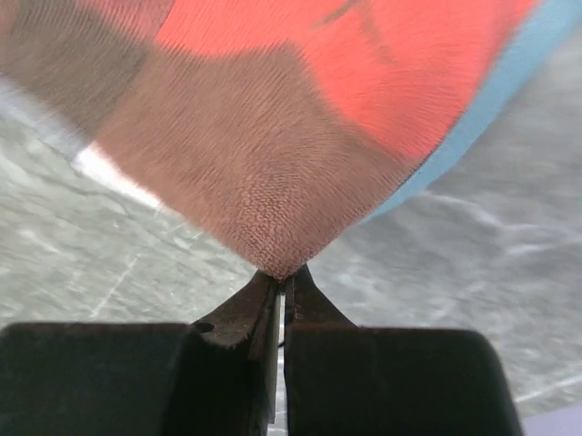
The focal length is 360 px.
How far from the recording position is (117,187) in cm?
17.6

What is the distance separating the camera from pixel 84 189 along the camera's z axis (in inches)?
7.06

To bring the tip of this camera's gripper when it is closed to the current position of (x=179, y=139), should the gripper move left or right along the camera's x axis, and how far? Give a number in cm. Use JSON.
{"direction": "left", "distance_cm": 4.4}

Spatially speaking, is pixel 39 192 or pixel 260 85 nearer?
pixel 260 85

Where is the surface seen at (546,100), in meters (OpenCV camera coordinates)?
(0.094, -0.044, 0.134)

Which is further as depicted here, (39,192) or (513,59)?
(39,192)

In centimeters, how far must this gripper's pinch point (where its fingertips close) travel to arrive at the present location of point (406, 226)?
6.7

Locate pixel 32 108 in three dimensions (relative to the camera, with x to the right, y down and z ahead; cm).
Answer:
(-11.2, -4.6, 14.9)

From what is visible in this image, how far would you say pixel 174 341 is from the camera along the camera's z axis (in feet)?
0.109

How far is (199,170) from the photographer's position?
0.151 metres

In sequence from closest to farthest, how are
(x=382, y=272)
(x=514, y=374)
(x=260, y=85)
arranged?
(x=260, y=85) < (x=382, y=272) < (x=514, y=374)

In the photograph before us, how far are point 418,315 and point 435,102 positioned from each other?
0.137 m

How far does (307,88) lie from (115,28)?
0.073 m

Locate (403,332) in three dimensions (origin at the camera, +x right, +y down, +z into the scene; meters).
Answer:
(0.010, 0.011, 0.033)

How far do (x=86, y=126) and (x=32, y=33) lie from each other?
0.036 meters

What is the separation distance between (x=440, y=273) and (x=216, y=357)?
0.175 m

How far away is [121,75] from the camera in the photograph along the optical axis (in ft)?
0.450

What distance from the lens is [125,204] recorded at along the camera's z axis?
0.602ft

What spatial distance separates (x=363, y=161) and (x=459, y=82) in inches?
1.73

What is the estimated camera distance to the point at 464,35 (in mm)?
119

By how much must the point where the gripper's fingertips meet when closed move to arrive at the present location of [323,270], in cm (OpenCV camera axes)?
(1.9, 1.2, 5.2)

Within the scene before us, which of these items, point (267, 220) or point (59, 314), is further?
point (59, 314)

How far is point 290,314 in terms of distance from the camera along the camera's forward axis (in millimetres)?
84

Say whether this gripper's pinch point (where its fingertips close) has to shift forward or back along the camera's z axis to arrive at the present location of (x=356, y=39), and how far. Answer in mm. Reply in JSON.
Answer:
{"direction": "back", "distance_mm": 25}

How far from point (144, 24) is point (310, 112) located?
6.7 cm

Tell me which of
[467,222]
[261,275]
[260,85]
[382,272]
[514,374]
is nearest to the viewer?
[261,275]

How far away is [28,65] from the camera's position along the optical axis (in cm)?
13.6
